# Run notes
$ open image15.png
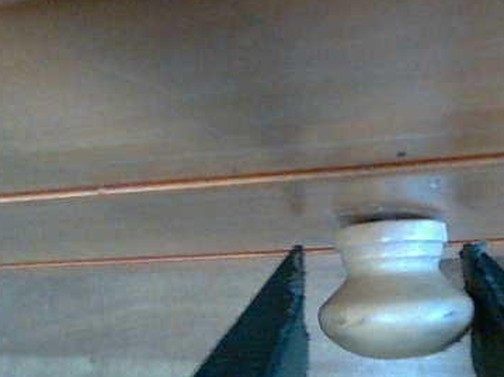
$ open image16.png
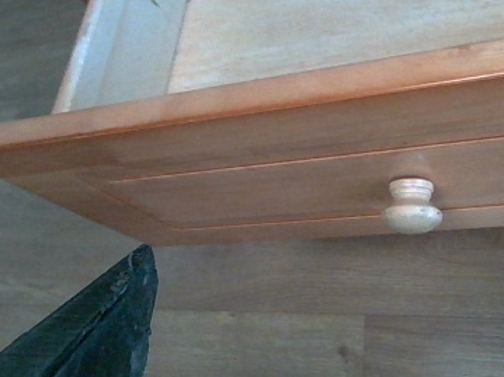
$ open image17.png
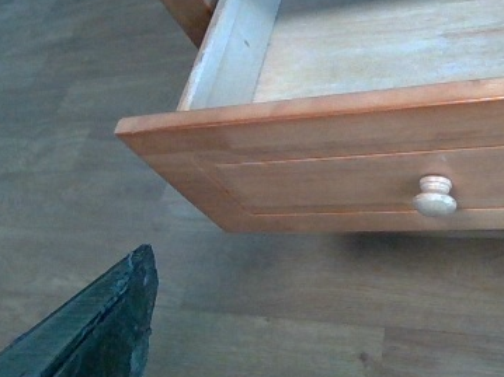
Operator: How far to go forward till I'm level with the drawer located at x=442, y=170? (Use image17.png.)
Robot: 0.189 meters
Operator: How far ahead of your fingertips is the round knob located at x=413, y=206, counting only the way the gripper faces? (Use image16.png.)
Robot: 0.101 meters
